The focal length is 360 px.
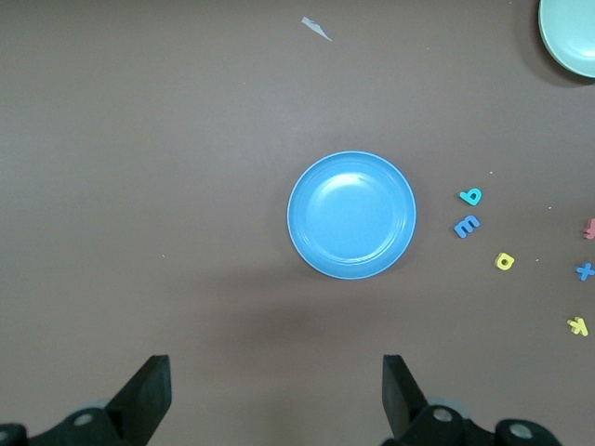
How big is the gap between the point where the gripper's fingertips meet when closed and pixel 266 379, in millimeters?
485

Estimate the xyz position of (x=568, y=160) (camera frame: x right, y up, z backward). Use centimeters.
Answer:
(42.7, 10.6, -56.8)

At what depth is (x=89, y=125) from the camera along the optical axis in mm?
556

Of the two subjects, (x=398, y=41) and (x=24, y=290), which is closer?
(x=398, y=41)

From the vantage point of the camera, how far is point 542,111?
55.9 cm

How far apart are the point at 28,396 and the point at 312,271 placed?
0.527m

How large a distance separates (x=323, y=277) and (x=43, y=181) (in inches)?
18.52

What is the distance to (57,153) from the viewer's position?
1.840ft

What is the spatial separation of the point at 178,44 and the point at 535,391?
0.815m

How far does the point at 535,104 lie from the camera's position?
0.557 meters

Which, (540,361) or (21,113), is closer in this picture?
(21,113)

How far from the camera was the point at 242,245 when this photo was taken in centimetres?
58.0

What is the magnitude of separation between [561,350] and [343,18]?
649 mm

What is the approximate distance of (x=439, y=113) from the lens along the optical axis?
55.8 cm

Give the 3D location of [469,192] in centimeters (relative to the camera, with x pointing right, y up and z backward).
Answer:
(26.7, 5.4, -56.8)

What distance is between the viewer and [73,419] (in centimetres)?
10.2

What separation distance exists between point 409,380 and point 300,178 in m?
0.438

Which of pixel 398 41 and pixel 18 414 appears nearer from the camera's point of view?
pixel 398 41

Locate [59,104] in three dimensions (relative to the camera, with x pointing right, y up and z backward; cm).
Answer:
(-37.3, 19.0, -55.2)

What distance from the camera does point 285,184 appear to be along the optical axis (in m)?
0.569

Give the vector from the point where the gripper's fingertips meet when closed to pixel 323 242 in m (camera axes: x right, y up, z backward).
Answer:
(0.046, 0.039, -0.407)

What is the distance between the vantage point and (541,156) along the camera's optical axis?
567 mm

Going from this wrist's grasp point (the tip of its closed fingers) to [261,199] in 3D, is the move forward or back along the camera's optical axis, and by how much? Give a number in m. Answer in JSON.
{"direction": "forward", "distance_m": 0.407}

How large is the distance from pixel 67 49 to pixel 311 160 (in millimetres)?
408

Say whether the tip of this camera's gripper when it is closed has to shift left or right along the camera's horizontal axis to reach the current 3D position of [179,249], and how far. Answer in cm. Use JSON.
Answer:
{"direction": "left", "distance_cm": 18.4}
